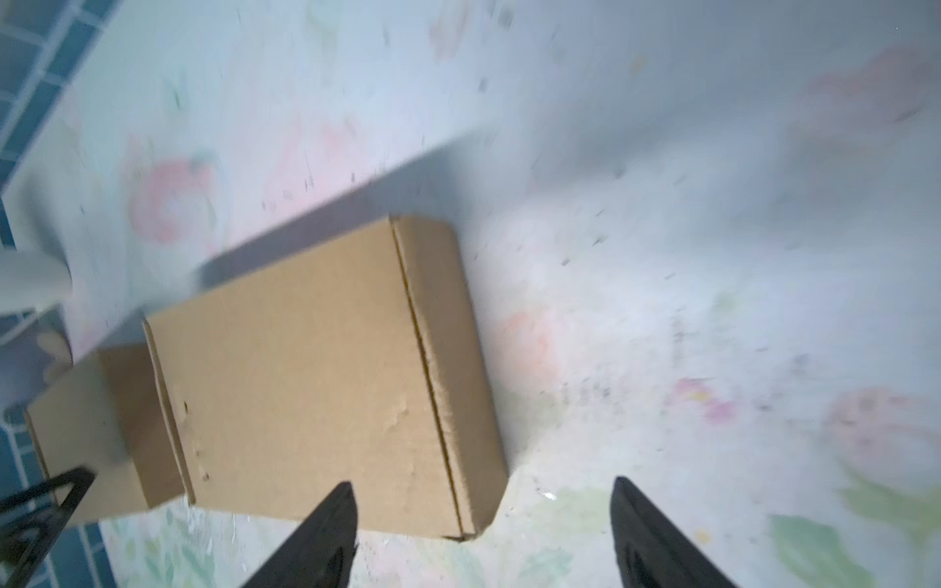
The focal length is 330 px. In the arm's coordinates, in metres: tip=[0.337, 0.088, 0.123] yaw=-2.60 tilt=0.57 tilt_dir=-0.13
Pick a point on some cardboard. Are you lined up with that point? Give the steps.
Cardboard: at (318, 366)
Going straight down, the gripper lands at: (559, 376)
Offset right in the image ≈ -0.133 m
Offset up in the image ≈ 0.003 m
Image right, in the arm's axes = (cos(yaw), sin(yaw)) = (cos(-2.60), sin(-2.60)) = (-0.857, -0.516)
Image up, in the arm's axes = (-sin(yaw), cos(yaw)) = (0.516, -0.857)
Move = offset right × image right + offset up × image up = -0.133 × (-0.857, -0.516) + 0.003 × (0.516, -0.857) = (0.116, 0.066) m
New position = tip + move = (0.337, 0.088) + (0.116, 0.066) = (0.453, 0.154) m
Length of the move = √(0.116² + 0.066²) = 0.133 m
Lined up (within 0.02 m)? 0.133 ≥ 0.02, so no
